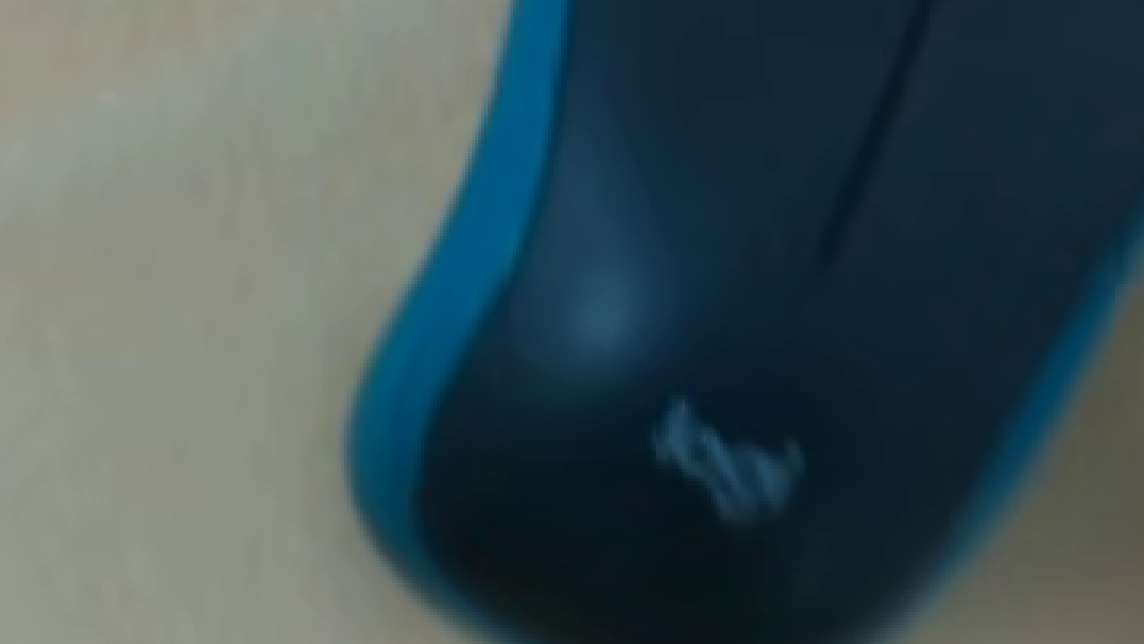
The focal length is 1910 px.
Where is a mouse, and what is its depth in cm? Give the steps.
Location: (877, 36)
Edge pixels: (502, 53), (1129, 276)
Apparent size = sqrt((1129 - 502)**2 + (276 - 53)**2) = 665 px
Actual size ~ 5.3 cm
Depth = focal length * actual size / apparent size = 1910 * 5.3 / 665 = 15.2 cm
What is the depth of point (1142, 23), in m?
0.150
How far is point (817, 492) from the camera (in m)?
0.152
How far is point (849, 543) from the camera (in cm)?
15.5
